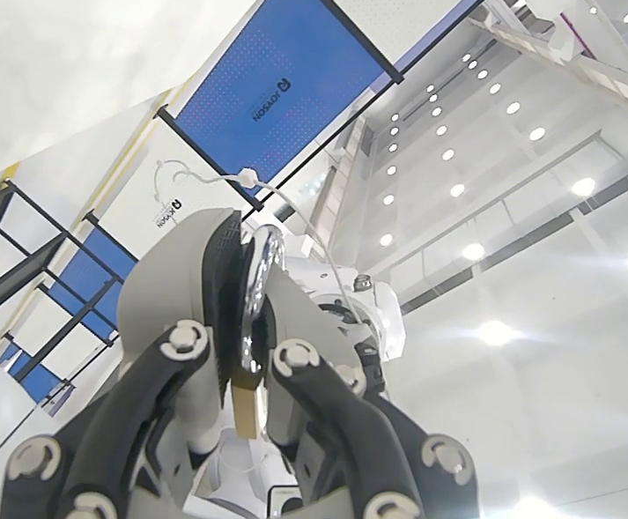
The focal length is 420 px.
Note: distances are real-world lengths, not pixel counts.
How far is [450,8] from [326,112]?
3.314 feet

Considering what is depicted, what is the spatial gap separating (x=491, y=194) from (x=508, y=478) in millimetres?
5991

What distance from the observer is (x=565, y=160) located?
987.4 centimetres

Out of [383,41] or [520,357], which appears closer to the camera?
[383,41]

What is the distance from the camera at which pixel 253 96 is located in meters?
3.199

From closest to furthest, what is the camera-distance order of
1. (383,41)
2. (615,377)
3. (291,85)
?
1. (383,41)
2. (291,85)
3. (615,377)

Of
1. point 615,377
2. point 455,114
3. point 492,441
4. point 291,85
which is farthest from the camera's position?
point 455,114

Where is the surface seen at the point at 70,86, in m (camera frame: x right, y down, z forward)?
(-0.180, -0.130, 0.287)

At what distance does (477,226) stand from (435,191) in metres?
1.514

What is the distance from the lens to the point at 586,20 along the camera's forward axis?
9.253 m

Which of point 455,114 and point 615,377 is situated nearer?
point 615,377

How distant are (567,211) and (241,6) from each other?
34.767 ft

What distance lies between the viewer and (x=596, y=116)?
31.940 ft

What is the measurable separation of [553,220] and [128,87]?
10.692 metres

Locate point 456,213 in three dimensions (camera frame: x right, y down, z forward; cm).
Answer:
(341.0, -110.9, 1068.9)

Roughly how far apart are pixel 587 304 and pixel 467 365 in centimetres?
249.3

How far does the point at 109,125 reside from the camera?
2.786 m

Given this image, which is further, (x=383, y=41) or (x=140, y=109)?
(x=140, y=109)

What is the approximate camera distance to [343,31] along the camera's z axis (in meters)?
2.825

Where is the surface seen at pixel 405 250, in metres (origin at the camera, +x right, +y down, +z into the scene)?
(2.288, -0.227, 11.086)

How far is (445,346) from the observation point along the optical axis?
9.748 metres

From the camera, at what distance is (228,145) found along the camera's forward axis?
347.7 cm

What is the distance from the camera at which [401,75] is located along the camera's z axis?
2921 millimetres
